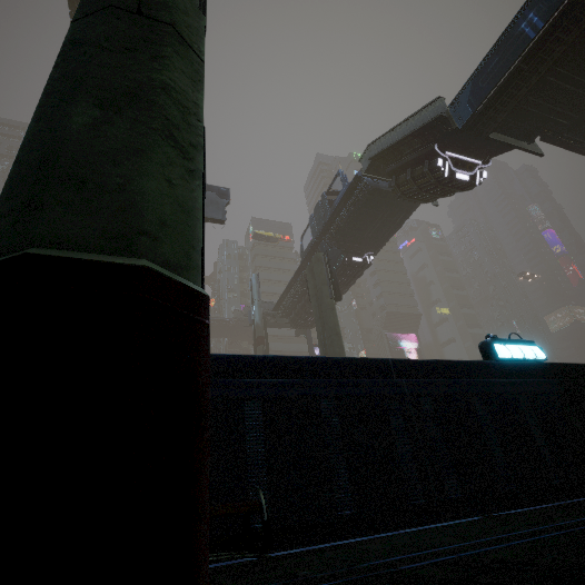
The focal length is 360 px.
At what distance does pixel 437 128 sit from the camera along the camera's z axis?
55.7 feet

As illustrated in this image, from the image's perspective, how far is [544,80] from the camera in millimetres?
14705

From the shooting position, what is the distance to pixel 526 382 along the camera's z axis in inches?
218

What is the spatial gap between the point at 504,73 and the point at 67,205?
17.2 m

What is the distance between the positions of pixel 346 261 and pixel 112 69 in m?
26.1

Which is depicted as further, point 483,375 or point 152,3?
point 483,375

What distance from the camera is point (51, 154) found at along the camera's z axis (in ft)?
4.63

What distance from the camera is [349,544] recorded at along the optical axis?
3.14 m

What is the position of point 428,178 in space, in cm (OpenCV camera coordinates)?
(706, -586, 1855)

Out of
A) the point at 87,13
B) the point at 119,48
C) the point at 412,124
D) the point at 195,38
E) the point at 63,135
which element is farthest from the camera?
the point at 412,124

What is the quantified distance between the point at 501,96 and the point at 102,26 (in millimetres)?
16876

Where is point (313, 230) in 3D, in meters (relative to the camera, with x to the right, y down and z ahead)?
(1.71, -5.00, 29.27)

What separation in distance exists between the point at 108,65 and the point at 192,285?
1.25 m

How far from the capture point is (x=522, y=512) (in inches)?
156

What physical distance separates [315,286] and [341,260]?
10.4 ft

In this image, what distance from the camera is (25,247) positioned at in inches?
45.8

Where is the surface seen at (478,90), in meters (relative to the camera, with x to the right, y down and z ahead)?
(7.62, -8.22, 14.73)

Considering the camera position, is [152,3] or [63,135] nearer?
[63,135]

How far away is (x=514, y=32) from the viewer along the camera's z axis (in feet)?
44.1

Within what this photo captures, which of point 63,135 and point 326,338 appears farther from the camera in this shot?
point 326,338

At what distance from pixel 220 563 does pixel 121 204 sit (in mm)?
3140

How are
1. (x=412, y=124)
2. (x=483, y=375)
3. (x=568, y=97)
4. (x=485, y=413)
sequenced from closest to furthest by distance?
(x=485, y=413) → (x=483, y=375) → (x=568, y=97) → (x=412, y=124)

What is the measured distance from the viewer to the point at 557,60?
13.5 m
